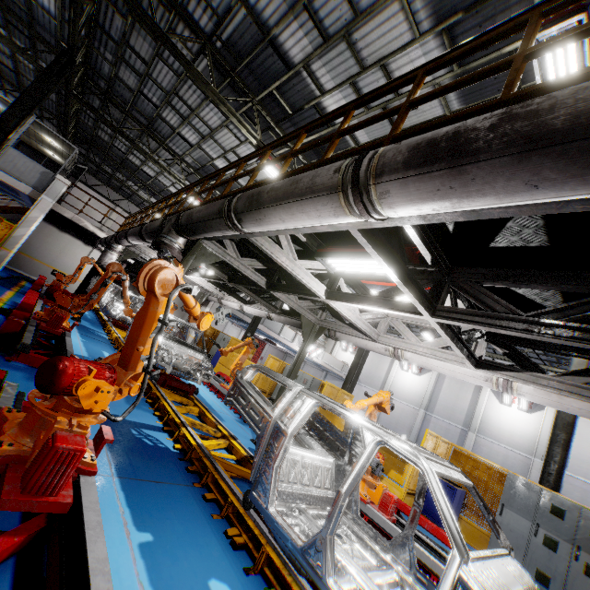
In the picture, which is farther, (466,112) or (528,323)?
(528,323)

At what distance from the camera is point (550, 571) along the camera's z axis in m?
6.48

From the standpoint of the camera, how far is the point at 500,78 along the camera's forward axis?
6160 millimetres

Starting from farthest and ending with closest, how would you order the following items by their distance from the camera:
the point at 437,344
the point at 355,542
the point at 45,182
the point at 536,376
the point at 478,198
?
1. the point at 45,182
2. the point at 437,344
3. the point at 536,376
4. the point at 355,542
5. the point at 478,198

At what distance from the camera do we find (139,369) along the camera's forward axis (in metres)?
3.01

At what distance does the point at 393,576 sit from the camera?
11.3 ft

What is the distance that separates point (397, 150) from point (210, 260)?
16.0ft

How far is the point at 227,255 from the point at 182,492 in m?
4.23

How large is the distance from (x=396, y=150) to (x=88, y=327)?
12.9m

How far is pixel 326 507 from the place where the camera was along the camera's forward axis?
4270mm

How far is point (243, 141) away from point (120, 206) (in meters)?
20.7

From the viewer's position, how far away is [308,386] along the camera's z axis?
44.3 feet

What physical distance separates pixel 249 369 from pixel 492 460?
81.1 feet

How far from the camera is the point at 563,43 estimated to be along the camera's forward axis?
7.11 ft

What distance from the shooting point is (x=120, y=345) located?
34.1 feet

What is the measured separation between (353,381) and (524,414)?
634 inches

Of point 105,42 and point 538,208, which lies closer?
point 538,208

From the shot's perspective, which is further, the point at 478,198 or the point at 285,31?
the point at 285,31

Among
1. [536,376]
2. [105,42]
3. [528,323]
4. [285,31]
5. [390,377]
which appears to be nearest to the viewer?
[528,323]

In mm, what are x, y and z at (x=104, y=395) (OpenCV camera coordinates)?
(-1715, 910, 2658)

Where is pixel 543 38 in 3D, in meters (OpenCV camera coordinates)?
(3.54, -3.66, 4.21)

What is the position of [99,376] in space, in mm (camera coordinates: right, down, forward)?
(-1735, 723, 2613)

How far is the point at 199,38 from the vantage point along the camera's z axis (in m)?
8.36
